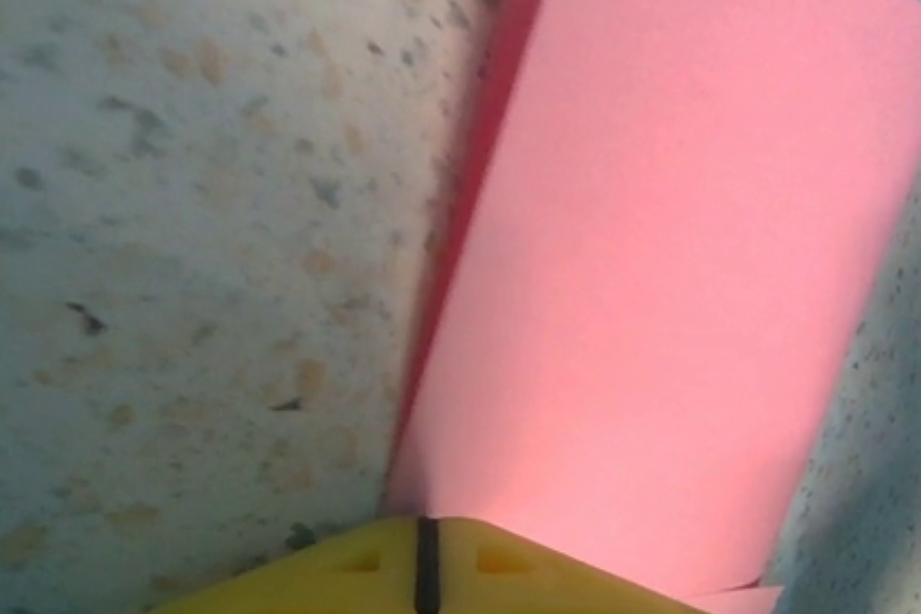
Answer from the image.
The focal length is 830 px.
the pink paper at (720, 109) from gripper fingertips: 6.6 cm
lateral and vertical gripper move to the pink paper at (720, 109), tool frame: right 3.7 cm and up 4.2 cm
